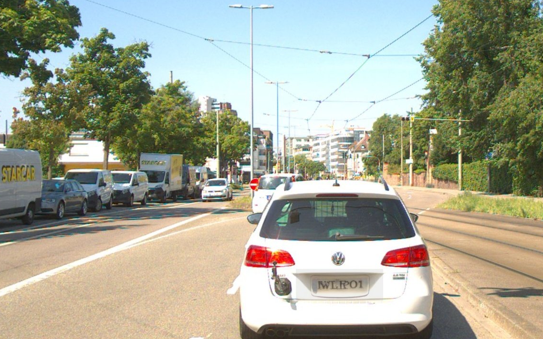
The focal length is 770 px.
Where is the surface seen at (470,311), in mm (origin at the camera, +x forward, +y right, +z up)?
(8662, 2266, -1547)

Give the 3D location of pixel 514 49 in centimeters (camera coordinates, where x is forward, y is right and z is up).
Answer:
(4704, 1512, 713)

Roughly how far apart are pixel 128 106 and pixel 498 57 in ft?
75.1

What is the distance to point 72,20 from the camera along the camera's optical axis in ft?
98.1

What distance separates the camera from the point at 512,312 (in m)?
7.85

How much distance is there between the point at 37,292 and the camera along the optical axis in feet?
34.9

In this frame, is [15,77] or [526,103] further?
[526,103]

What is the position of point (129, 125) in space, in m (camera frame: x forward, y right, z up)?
(48.13, -8.71, 2.59)

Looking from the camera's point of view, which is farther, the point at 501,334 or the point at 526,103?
the point at 526,103

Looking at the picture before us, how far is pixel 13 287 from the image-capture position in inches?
438

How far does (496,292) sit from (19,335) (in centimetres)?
547

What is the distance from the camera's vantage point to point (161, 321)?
840 cm

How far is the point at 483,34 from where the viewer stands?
47189 millimetres

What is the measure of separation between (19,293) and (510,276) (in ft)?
22.2

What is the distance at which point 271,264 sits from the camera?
20.0 feet

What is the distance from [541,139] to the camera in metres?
43.5

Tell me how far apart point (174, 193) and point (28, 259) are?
40026mm

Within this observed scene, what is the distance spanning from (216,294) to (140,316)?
170cm

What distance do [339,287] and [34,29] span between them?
22.0 m

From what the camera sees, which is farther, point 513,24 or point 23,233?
point 513,24

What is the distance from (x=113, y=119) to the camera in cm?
4810

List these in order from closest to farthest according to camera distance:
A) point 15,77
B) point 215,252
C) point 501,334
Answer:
point 501,334 → point 215,252 → point 15,77

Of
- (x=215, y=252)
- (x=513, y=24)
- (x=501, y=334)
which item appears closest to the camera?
(x=501, y=334)
